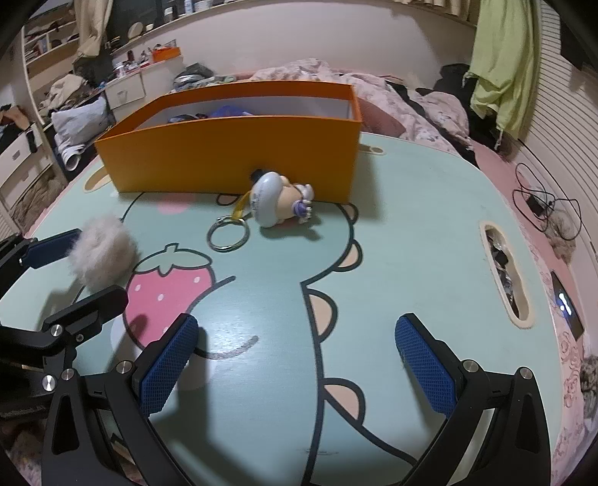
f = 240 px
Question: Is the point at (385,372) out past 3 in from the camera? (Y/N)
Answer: Y.

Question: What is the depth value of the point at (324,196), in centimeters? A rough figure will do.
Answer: 17 cm.

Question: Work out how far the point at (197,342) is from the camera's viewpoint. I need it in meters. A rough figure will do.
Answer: 0.10 m.

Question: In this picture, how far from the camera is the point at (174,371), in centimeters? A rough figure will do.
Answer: 8 cm.

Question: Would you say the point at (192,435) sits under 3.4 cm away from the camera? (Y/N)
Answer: N.

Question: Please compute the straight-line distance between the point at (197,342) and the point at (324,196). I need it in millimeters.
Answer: 126 mm.

